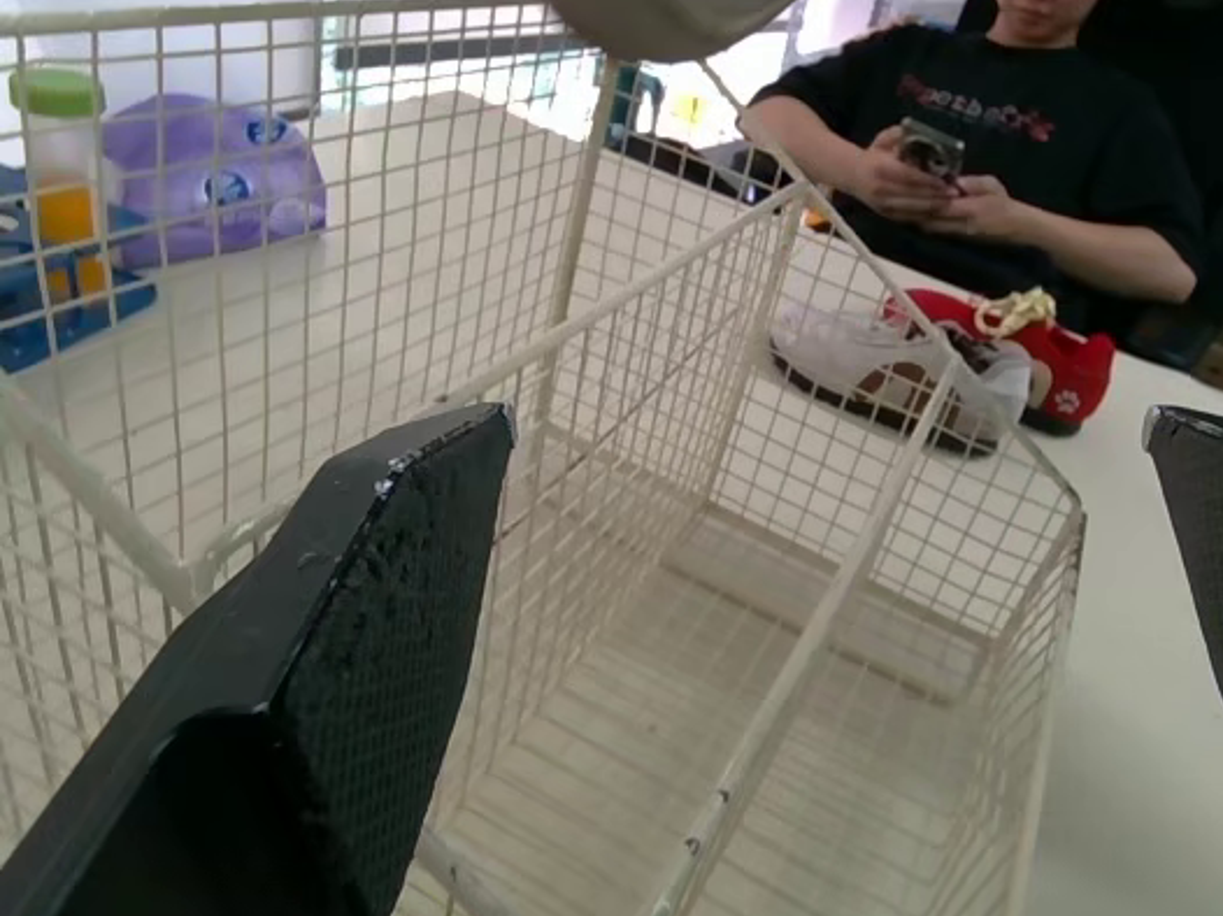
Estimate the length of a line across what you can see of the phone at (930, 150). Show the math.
Physical size: about 6.8 cm
Opposite edges: (906, 140), (961, 165)
Size in pixels = sqrt((961 - 906)^2 + (165 - 140)^2) = 60 px
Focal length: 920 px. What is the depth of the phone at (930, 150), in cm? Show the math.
Depth = focal length * physical size / size in pixels = 920 * 6.8 / 60 = 104.3 cm
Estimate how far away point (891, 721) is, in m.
0.367
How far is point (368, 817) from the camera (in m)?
0.066
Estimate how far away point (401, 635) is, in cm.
7.0
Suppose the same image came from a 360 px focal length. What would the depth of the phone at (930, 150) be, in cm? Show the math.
Depth = focal length * physical size / size in pixels = 360 * 6.8 / 60 = 40.8 cm
